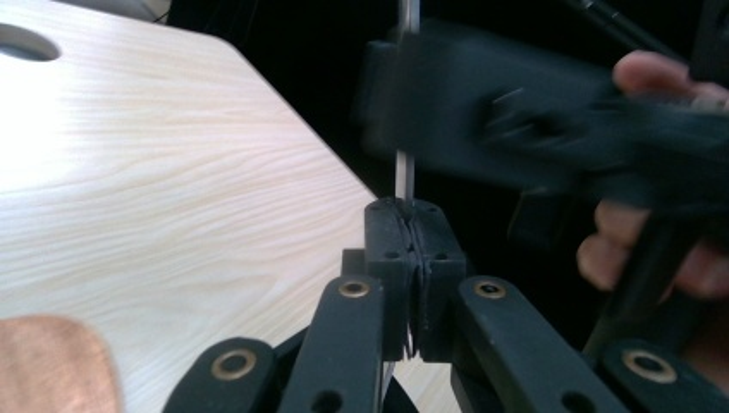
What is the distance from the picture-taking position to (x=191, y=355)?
0.664ft

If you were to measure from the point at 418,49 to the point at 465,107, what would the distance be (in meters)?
0.01

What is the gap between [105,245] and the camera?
0.718 ft

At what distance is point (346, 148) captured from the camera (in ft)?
4.15

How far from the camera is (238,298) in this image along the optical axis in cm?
24.3

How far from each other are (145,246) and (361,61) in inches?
40.81

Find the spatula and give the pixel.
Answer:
(404, 178)

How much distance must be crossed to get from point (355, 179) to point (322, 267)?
15.9cm

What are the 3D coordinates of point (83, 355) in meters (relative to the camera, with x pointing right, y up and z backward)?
(-0.129, -0.068, -0.169)

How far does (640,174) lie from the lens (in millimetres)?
66

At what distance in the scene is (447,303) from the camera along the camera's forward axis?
78mm

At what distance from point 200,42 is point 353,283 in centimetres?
50.0

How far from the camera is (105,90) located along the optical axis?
0.31 metres

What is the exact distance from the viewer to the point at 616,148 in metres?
0.07

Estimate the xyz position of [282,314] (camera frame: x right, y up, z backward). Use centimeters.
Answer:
(-5.6, -7.3, -25.4)

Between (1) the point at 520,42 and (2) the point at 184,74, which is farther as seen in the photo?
(1) the point at 520,42

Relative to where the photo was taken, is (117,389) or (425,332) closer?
(425,332)

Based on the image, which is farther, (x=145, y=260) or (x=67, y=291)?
(x=145, y=260)
